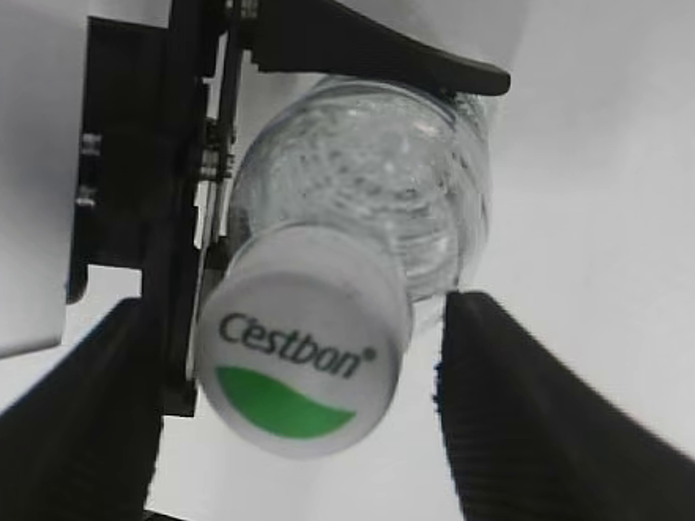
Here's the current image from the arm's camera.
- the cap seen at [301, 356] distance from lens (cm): 11.3
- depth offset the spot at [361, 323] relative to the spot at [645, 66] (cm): -14.6
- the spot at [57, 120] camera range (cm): 12.0
